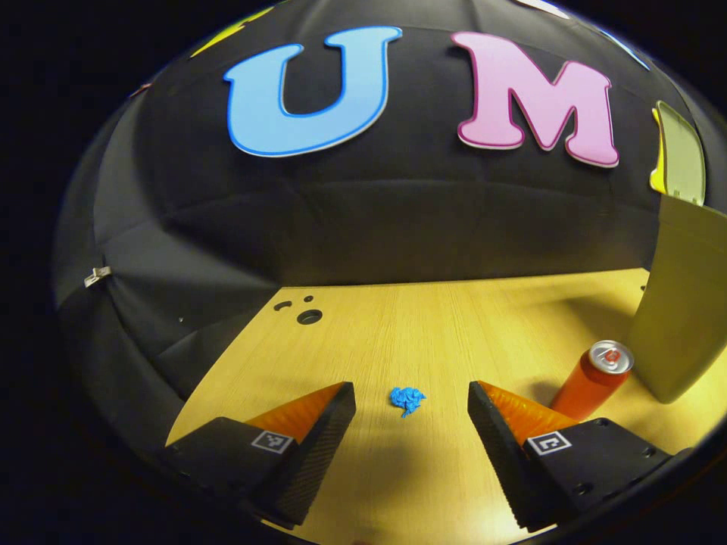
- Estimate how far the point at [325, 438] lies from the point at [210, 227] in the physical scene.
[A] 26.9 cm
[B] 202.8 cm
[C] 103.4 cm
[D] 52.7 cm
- [D]
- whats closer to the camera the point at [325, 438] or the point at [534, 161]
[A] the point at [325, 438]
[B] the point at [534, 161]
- [A]
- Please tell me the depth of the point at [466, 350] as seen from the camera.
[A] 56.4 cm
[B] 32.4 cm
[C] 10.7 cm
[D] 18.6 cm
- [B]
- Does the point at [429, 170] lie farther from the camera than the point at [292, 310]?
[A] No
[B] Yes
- [A]
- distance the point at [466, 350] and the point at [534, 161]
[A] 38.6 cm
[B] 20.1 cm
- [A]
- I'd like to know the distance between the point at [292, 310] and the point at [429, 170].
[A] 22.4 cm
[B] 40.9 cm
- [B]
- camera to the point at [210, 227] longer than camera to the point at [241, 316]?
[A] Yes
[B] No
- [B]
